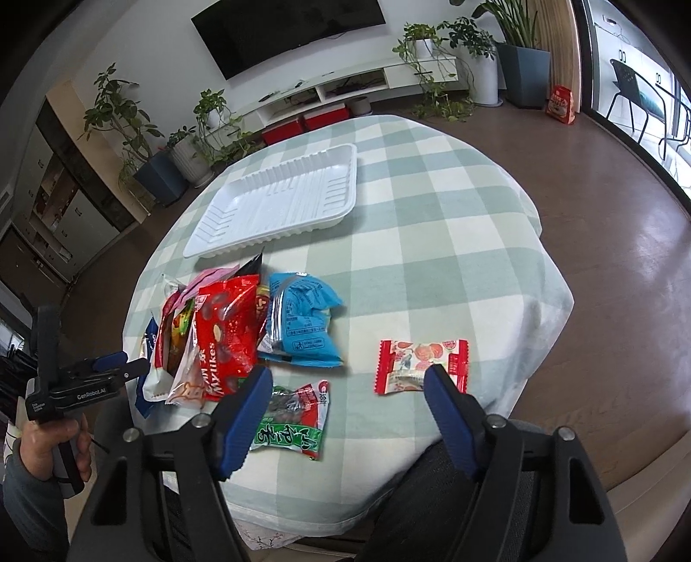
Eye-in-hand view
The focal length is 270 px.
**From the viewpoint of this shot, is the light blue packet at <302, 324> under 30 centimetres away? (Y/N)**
Y.

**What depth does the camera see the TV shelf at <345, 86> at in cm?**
151.5 centimetres.

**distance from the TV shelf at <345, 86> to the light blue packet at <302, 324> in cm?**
208.8 centimetres.

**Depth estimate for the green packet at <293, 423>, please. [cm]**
17.5 centimetres.

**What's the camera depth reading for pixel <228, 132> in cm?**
159.7 centimetres.

